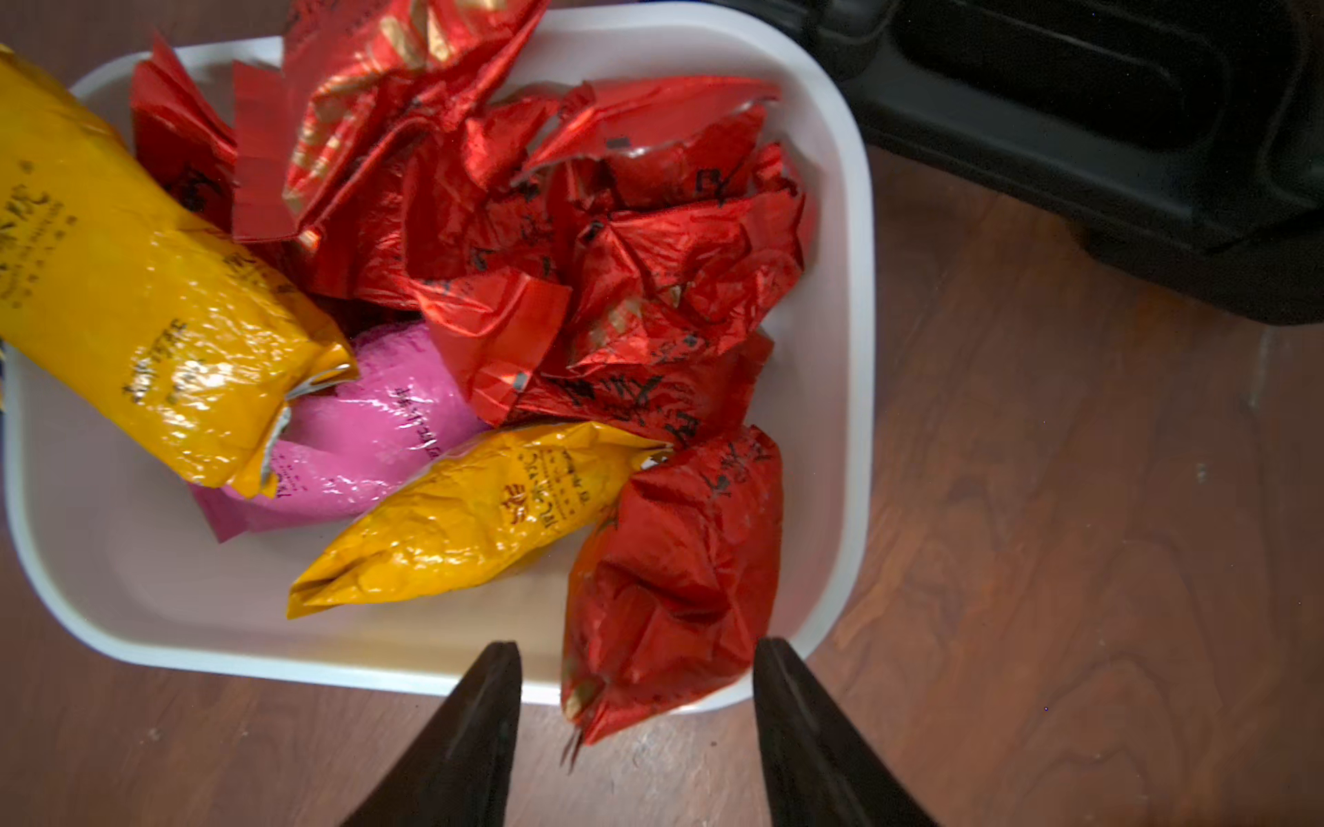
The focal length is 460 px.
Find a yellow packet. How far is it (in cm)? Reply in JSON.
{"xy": [498, 501], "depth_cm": 13.4}
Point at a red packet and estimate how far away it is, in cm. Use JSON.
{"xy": [678, 403], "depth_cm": 13.2}
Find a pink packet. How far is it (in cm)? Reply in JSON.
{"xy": [365, 435], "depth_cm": 15.1}
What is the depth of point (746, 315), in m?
0.13
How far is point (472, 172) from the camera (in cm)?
13.3
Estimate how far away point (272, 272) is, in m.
0.13
